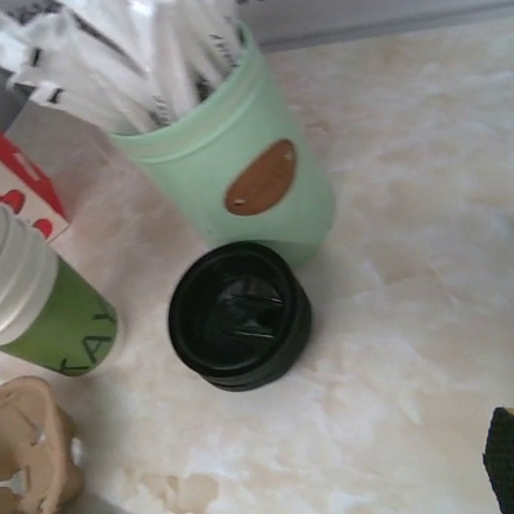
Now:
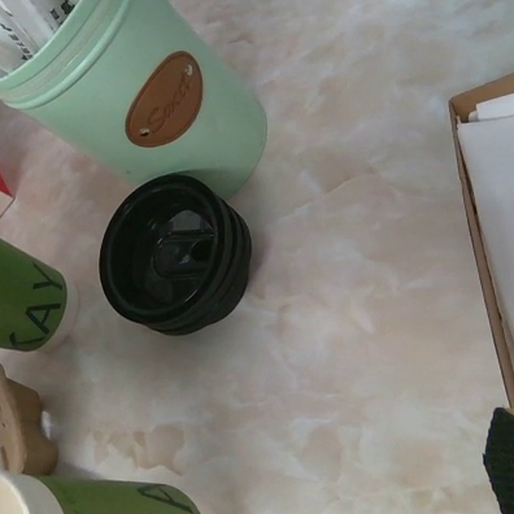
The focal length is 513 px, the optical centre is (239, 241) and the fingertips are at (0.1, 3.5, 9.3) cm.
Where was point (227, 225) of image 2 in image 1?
[299, 301]
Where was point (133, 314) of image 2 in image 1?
[194, 364]
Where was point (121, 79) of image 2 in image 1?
[232, 155]
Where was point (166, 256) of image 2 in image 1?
[231, 315]
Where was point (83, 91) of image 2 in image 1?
[201, 160]
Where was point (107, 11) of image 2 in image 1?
[239, 99]
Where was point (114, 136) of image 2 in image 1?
[212, 201]
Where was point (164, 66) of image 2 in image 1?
[269, 150]
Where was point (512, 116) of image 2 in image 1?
out of view
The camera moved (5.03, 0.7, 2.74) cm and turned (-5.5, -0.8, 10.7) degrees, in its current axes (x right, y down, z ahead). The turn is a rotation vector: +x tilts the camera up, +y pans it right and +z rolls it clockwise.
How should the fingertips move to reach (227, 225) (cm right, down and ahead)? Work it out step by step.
In image 1: (299, 301)
Lens distortion: small
Corrected for the turn = (299, 301) rotated by (5.5, 0.8, -10.7) degrees = (311, 239)
Parallax in x = 311 - 227 = 84 px
Pixels from centre = 311 - 239 = 72 px
Depth = (focal length × move right - pixels from centre × move ahead) / parallax = (513 × 5.03 - 72 × 2.74) / 84 = (2580.39 - 197.28) / 84 = 2383.11 / 84 = 28.4 cm
Right of the camera = (x - centre x) × depth / focal length = (227 - 239) × 28.4 / 513 = -0.7 cm
Down from the camera = (y - centre y) × depth / focal length = (225 - 241) × 28.4 / 513 = -0.9 cm
Offset = (right, down, depth) - fingertips = (-0.7, -0.9, 28.4) - (0.1, 3.5, 9.3) = (-0.8, -4.4, 19.1) cm
Is that point where the fingertips would close? no
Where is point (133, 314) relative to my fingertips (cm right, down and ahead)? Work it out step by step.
In image 1: (194, 364)
Lens distortion: small
Corrected for the turn = (194, 364) rotated by (5.5, 0.8, -10.7) degrees = (221, 319)
Parallax in x = 221 - 133 = 88 px
Pixels from centre = 221 - 239 = -18 px
Depth = (focal length × move right - pixels from centre × move ahead) / parallax = (513 × 5.03 - (-18) × 2.74) / 88 = (2580.39 - (-49.32)) / 88 = 2629.71 / 88 = 29.9 cm
Right of the camera = (x - centre x) × depth / focal length = (133 - 239) × 29.9 / 513 = -6.2 cm
Down from the camera = (y - centre y) × depth / focal length = (314 - 241) × 29.9 / 513 = 4.3 cm
Offset = (right, down, depth) - fingertips = (-6.2, 4.3, 29.9) - (0.1, 3.5, 9.3) = (-6.3, 0.8, 20.6) cm
Is that point where the fingertips would close? no
